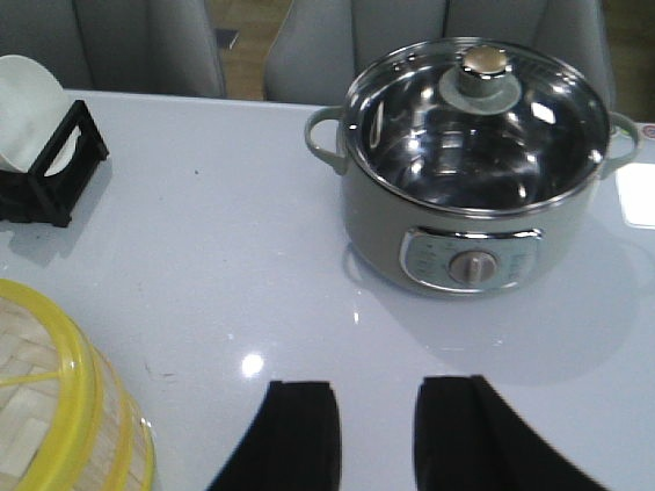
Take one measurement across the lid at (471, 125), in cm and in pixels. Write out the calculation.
True span ≈ 23.1 cm
Endpoints: (347, 104), (605, 149)
Span in the image = √((605 - 347)² + (149 - 104)²) = 262 px
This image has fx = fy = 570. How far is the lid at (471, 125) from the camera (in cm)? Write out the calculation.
Depth = focal length × true span / span in the image = 570 × 23.1 / 262 = 50.3 cm
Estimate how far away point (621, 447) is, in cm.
48.4
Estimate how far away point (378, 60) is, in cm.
56.4
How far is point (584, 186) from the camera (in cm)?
47.4
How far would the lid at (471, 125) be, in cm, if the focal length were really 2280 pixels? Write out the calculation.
Depth = focal length × true span / span in the image = 2280 × 23.1 / 262 = 201.0 cm
